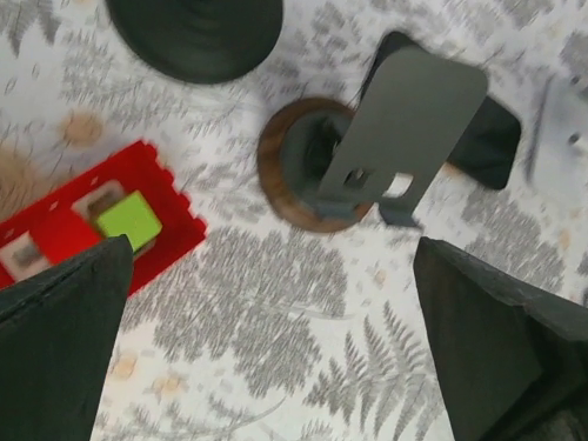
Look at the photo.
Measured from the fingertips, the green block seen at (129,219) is 13.5 cm away.
